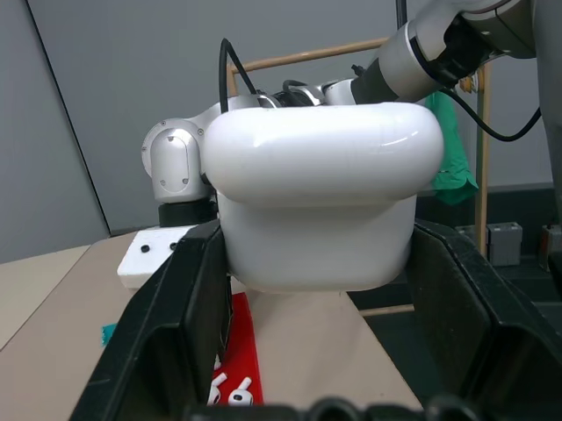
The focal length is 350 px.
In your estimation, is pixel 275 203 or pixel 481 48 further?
pixel 481 48

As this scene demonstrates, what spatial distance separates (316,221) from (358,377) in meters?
0.214

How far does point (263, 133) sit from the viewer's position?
6.9 cm

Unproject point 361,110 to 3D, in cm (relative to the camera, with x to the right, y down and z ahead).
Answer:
(1.7, -2.2, 7.2)

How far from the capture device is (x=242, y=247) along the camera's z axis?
0.284 ft

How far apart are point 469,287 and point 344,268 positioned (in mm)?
29

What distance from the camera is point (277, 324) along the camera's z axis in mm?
323

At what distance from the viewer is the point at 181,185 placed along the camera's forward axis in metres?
0.279

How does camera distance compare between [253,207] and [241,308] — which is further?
[241,308]

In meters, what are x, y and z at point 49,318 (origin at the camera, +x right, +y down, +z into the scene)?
(-0.280, 0.129, 0.414)

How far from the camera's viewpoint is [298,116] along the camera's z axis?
72mm

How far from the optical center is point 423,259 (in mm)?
83

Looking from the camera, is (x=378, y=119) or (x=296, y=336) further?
(x=296, y=336)

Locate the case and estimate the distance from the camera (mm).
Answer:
(320, 206), 76 mm

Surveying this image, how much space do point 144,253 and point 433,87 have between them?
276 mm

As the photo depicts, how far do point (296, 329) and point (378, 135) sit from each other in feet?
0.898

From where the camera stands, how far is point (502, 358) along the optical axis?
60 millimetres

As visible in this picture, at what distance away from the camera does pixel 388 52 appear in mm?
308
